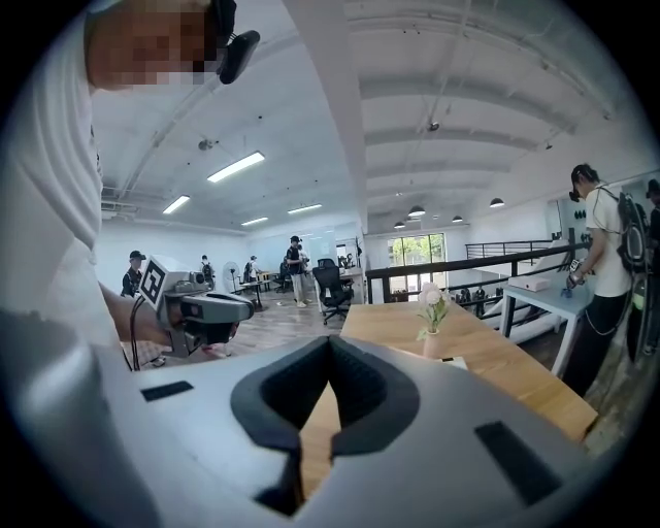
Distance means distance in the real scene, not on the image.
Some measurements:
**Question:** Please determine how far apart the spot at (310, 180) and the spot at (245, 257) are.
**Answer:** I get 4.11 metres.

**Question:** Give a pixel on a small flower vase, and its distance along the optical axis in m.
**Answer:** (432, 328), 0.48 metres

